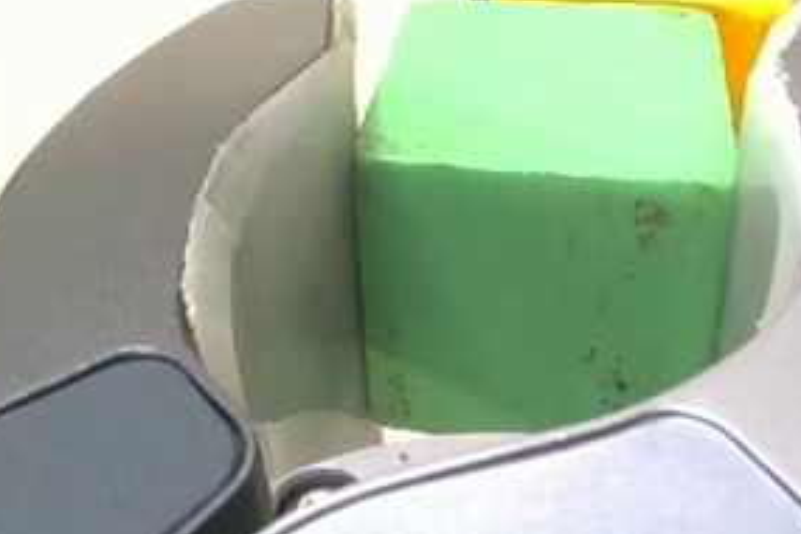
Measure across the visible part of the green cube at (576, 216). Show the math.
Physical span ~ 3.6 cm
Edges: (358, 216), (732, 216)
Span in the image = 732 - 358 = 374 px
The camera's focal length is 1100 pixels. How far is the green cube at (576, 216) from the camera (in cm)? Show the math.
Distance = focal length * physical span / span in the image = 1100 * 3.6 / 374 = 10.6 cm
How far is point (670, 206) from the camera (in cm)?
10.3
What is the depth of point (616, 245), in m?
0.11
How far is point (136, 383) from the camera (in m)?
0.07
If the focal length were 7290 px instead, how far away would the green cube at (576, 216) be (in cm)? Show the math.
Distance = focal length * physical span / span in the image = 7290 * 3.6 / 374 = 70.2 cm
